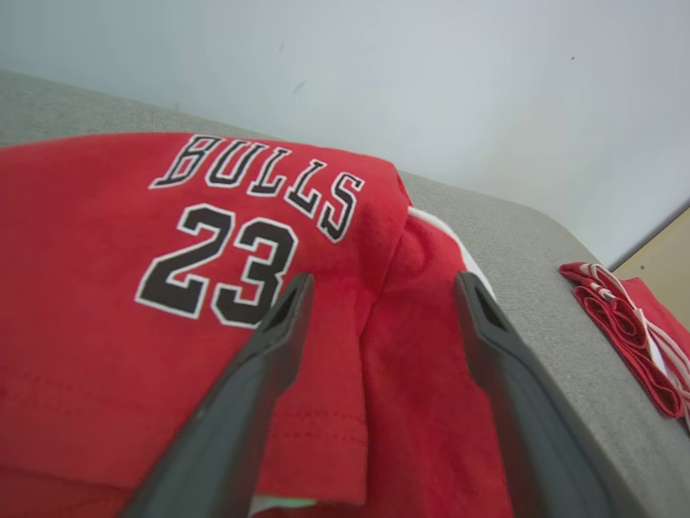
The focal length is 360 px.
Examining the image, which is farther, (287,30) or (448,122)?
(448,122)

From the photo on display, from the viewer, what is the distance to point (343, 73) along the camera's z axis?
41.2cm

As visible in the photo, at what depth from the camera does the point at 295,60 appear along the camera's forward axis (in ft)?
1.26

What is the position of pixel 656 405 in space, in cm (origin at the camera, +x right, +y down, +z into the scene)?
(23.4, 11.1, 24.3)

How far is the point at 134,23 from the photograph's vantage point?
0.32 metres

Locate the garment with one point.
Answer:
[59,287]

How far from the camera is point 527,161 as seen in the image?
0.62 m

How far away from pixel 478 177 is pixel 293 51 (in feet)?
1.26

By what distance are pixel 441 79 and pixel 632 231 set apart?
2.959 feet

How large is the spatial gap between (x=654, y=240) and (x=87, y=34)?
4.199 feet

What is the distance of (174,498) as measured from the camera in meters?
0.05

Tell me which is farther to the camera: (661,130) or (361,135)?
(661,130)

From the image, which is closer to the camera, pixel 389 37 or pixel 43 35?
pixel 43 35

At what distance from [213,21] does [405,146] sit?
285mm

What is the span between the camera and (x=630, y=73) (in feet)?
1.78

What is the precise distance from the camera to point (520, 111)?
21.03 inches

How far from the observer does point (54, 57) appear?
315 mm

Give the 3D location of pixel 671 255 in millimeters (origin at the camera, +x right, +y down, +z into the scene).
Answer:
(903, -8, 889)
